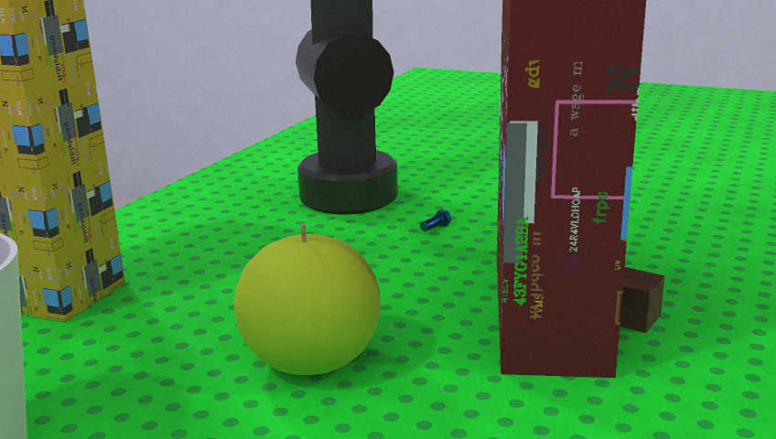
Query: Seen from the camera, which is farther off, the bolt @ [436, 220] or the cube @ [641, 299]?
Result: The bolt.
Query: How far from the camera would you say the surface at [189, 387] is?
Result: 48 centimeters.
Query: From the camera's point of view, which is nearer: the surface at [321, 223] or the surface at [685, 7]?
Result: The surface at [321, 223].
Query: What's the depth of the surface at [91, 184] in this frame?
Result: 57 centimeters.
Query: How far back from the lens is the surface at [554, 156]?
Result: 44 centimeters.
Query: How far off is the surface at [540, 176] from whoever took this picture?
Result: 44 centimeters.
